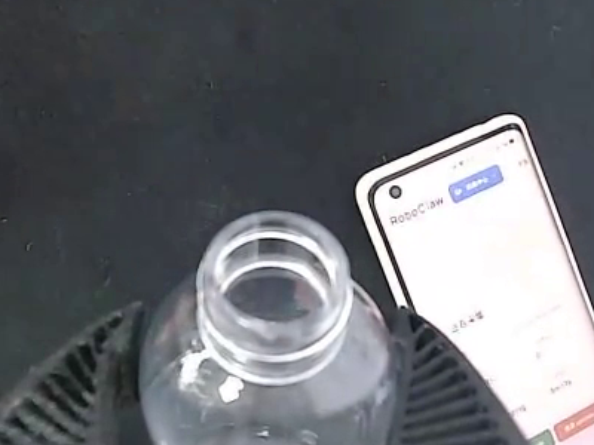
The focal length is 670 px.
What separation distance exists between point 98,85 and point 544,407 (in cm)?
20.5

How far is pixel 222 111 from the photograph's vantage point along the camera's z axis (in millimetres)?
238

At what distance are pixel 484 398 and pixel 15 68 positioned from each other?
0.183m

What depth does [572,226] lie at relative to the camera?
280 millimetres

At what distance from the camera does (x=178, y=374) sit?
0.362ft

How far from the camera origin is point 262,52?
243 mm

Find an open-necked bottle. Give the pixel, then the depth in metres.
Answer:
(265, 401), 0.107 metres

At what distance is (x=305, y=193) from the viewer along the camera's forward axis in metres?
0.246

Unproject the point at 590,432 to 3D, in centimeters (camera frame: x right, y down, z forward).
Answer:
(11.4, 8.2, 27.6)

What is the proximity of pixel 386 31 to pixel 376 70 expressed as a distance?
1.5 cm

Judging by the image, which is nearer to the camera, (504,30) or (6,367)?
(6,367)

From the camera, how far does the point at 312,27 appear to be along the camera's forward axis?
25.0cm

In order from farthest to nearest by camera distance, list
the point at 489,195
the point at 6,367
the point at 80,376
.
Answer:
the point at 489,195, the point at 6,367, the point at 80,376

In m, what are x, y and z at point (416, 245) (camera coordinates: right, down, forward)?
(0.044, 0.009, 0.257)

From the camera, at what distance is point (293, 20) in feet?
0.813

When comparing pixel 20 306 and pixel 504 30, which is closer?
pixel 20 306

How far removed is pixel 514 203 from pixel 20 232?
0.183 metres

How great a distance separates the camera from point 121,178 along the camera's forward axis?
0.226 metres
